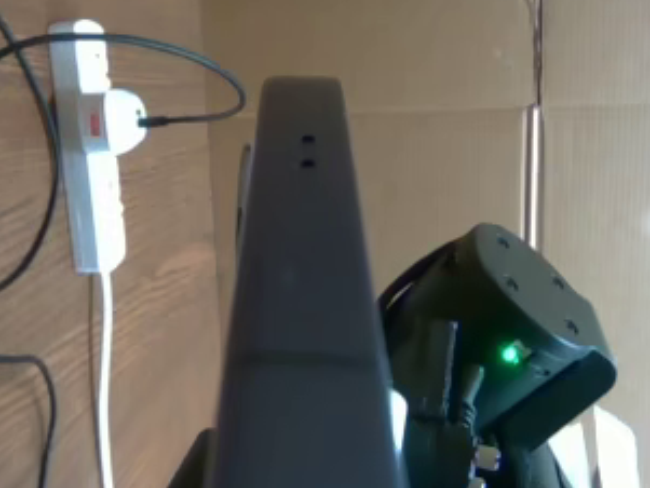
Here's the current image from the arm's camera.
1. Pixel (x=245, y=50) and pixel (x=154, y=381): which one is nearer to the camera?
From the camera's viewpoint, the closer of pixel (x=245, y=50) and pixel (x=154, y=381) is pixel (x=154, y=381).
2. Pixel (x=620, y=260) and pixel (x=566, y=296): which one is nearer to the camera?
From the camera's viewpoint, the closer of pixel (x=620, y=260) and pixel (x=566, y=296) is pixel (x=566, y=296).
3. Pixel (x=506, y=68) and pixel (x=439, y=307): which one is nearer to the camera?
From the camera's viewpoint, the closer of pixel (x=506, y=68) and pixel (x=439, y=307) is pixel (x=439, y=307).
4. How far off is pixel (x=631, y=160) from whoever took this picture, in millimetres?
The depth of pixel (x=631, y=160) is 943 mm.
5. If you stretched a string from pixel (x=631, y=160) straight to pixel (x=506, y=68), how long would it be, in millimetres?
Straight-line distance, pixel (x=631, y=160) to pixel (x=506, y=68): 200 mm.
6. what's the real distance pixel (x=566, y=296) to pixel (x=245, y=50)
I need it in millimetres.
Measured in 3D, the distance from pixel (x=566, y=296) to pixel (x=245, y=50) is 777 mm.
